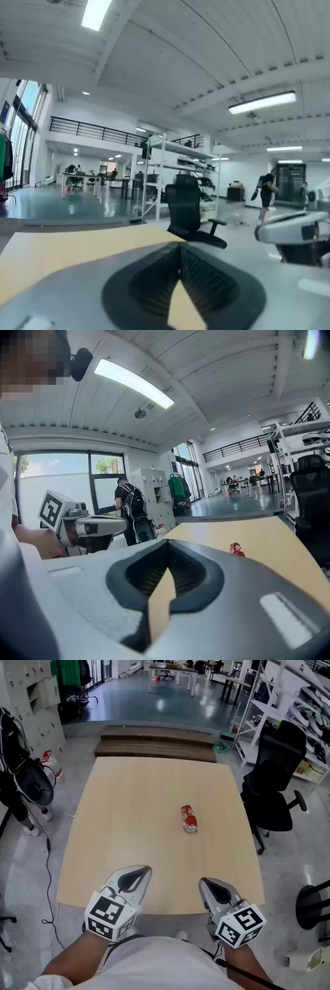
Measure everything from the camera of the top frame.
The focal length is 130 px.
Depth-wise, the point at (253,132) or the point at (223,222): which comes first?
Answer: the point at (223,222)
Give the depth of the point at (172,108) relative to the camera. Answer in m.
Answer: 3.05 meters
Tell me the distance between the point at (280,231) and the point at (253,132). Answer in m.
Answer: 4.24 meters
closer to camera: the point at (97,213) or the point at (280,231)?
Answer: the point at (280,231)
